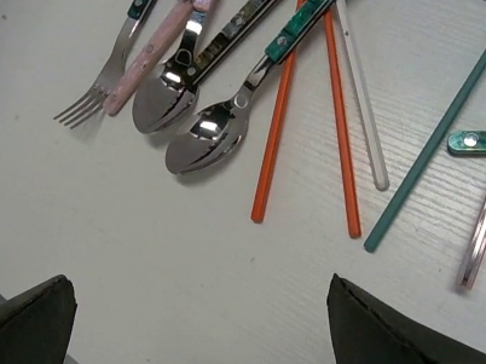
* **the fork at (87, 107) vs the orange chopstick at (281, 110) gripper proximity:** The orange chopstick
